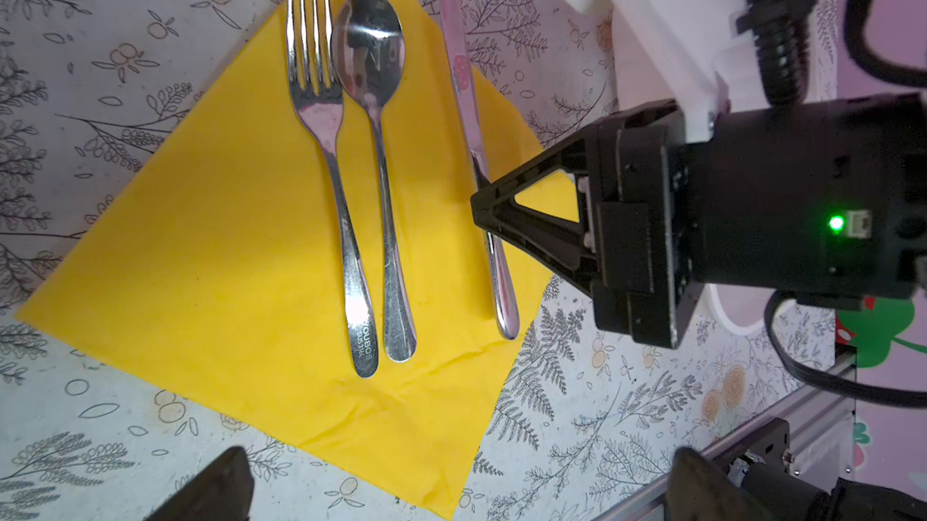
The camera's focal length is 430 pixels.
Q: Looking down from my wrist, is the yellow paper napkin near (x=215, y=257) off to my left? Return a boolean.
A: True
Q: closer to the fingers: the knife near (x=468, y=92) or the fork near (x=326, y=123)
A: The fork is nearest.
Q: How far from the camera would you say the yellow paper napkin near (x=215, y=257) is?
A: Close to 0.174 metres.
